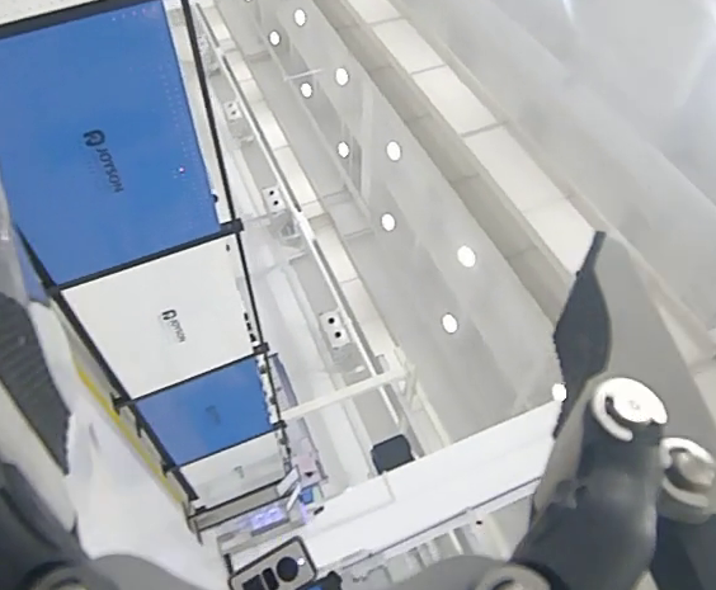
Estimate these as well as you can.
The range from the camera to the point at 662,55 is 181.6 inches.
Of the point at 700,175 and the point at 608,367, the camera is closer to the point at 608,367.
The vector from the point at 714,480 to the point at 700,175 has a length of 213.6 inches.
The image puts the point at 714,480 at a depth of 3.4 inches.
When the point at 522,448 and the point at 618,532 are compared by distance to the camera, the closer is the point at 618,532.
Along the camera's viewing axis, the point at 596,489 is 3.2 inches out.
The estimated distance from the point at 522,448 to the point at 618,532 is 237.0 inches.
